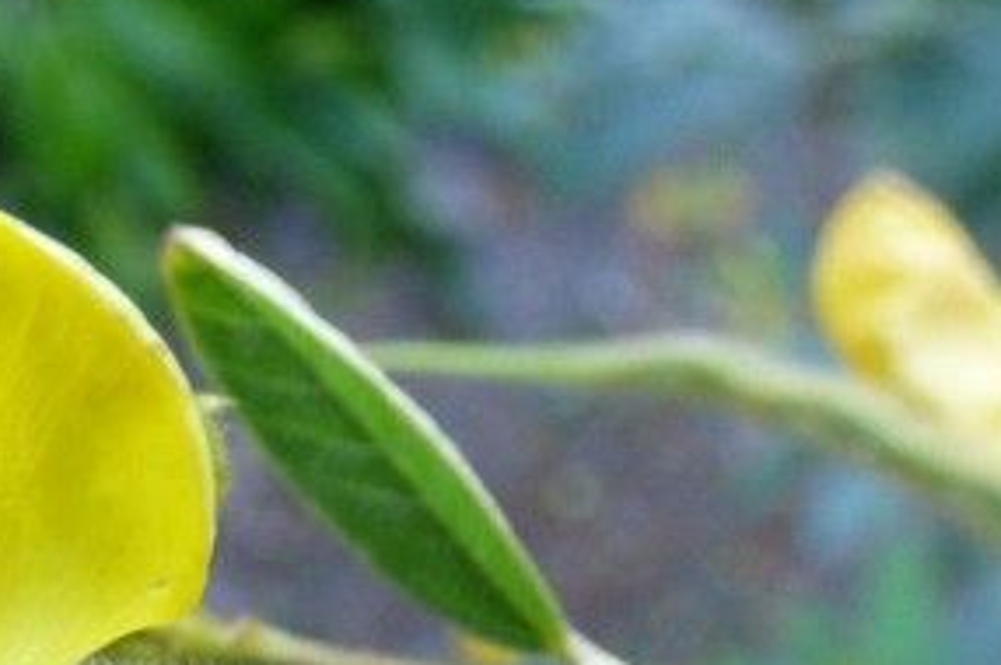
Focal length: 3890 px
The estimated depth of the green leaflet at pixel <358, 446> from the camera is 11 centimetres.
